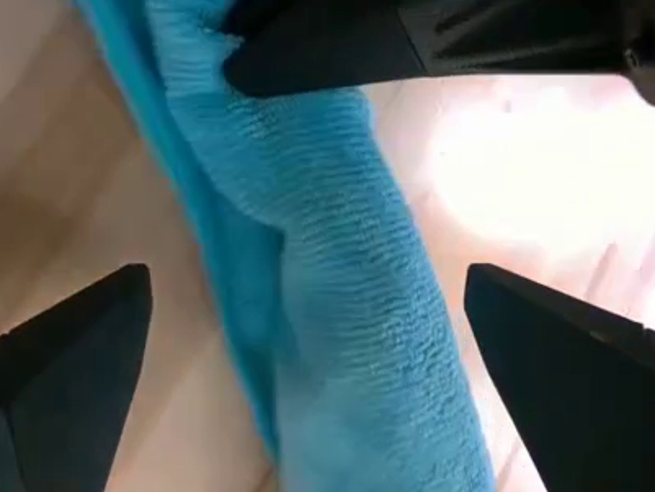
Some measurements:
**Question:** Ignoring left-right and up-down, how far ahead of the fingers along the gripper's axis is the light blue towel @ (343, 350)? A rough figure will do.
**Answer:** 8 millimetres

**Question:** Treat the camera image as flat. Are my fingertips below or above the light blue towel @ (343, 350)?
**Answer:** Above

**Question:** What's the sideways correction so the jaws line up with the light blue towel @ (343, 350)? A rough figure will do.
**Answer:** Right 6 millimetres

